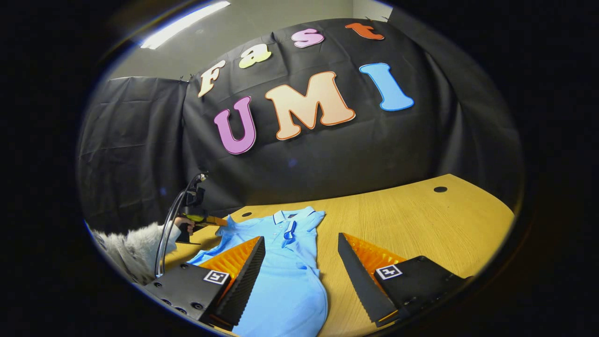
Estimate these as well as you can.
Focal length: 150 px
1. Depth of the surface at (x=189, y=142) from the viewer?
31.8 in
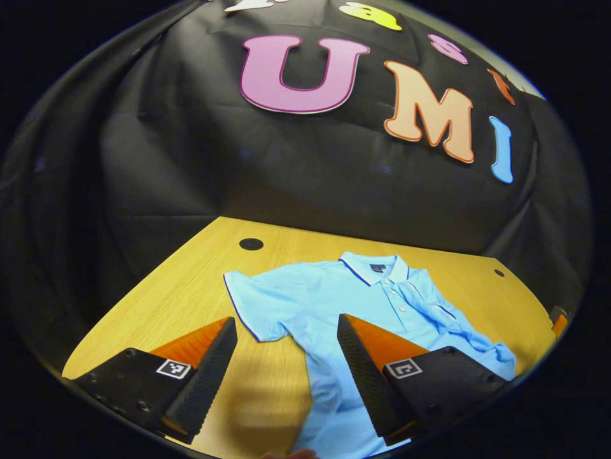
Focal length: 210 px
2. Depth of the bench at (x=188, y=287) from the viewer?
10.0 in
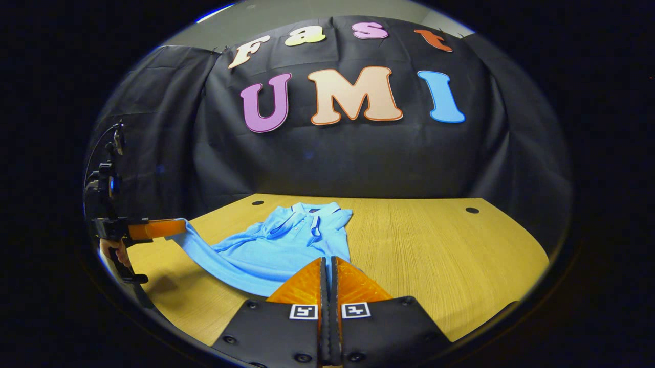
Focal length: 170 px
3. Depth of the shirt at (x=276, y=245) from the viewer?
13.4 in
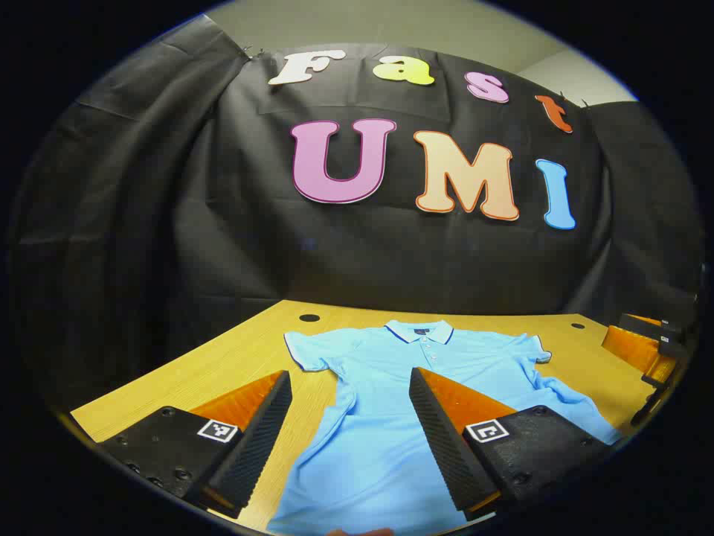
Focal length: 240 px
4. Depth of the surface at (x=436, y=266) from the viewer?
25.3 in
